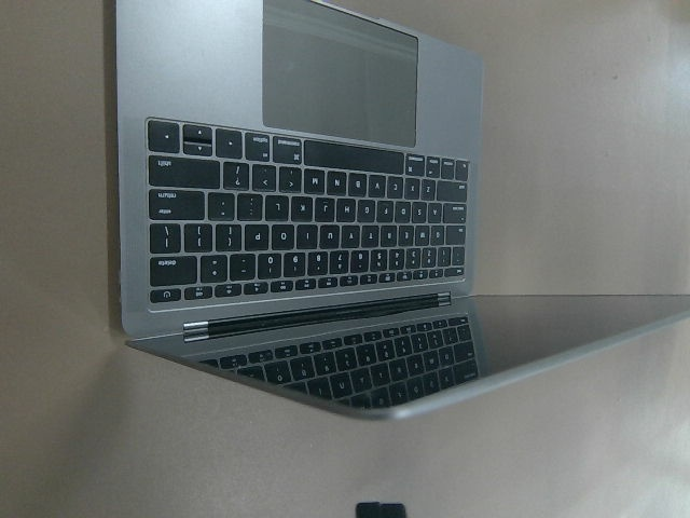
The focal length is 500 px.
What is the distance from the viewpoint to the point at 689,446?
919mm

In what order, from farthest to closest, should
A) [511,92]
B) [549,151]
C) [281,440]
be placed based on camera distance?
[549,151] → [511,92] → [281,440]

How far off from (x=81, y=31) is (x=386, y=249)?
9.41 inches

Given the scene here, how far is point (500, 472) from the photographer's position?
53.4cm

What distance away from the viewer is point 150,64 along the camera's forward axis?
0.886ft

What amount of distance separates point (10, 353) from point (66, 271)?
0.048m

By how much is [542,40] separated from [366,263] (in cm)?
32.4

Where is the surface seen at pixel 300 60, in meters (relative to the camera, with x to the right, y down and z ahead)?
(-0.029, -0.131, 0.327)

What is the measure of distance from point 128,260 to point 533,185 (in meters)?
0.409

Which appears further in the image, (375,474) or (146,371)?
(375,474)

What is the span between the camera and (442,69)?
41.1 centimetres

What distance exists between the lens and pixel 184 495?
31.3 centimetres

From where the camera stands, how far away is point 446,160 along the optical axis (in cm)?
42.2

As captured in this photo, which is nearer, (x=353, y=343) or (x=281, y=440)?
(x=353, y=343)

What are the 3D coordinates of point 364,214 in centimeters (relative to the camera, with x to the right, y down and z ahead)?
(1.4, -3.5, 37.0)

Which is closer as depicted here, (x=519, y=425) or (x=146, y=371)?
(x=146, y=371)

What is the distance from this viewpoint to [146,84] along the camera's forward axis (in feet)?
0.884

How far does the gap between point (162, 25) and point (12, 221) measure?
129 millimetres

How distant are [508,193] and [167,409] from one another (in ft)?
1.204

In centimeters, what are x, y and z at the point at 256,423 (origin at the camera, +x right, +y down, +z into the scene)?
(-6.1, 11.0, 34.1)

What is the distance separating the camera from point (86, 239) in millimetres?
266

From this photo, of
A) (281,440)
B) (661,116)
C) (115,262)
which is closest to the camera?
(115,262)

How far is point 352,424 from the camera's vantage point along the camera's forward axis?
395mm
